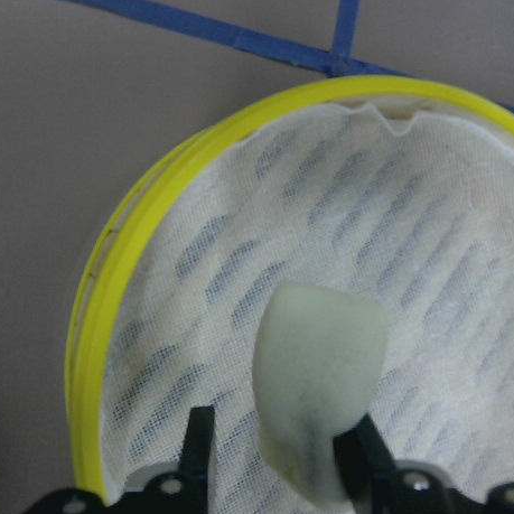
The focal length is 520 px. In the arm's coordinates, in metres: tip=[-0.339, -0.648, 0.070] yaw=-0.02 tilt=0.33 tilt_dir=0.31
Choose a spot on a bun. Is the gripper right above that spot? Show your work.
Bun: pixel (319, 362)
Spot straight below the gripper: (278, 437)
Offset right in the picture ≈ 0.011 m
Offset up in the picture ≈ 0.024 m
Picture right, in the arm's axes = (cos(yaw), sin(yaw)) = (cos(-0.02), sin(-0.02)) = (1.000, -0.020)
Picture up, in the arm's axes = (-sin(yaw), cos(yaw)) = (0.020, 1.000)
Move = offset right × picture right + offset up × picture up = 0.011 × (1.000, -0.020) + 0.024 × (0.020, 1.000) = (0.011, 0.024) m
Target = tip + move = (-0.339, -0.648) + (0.011, 0.024) = (-0.328, -0.624) m
Distance to move = √(0.011² + 0.024²) = 0.026 m
Lined up (within 0.02 m)? 0.026 ≥ 0.02, so no
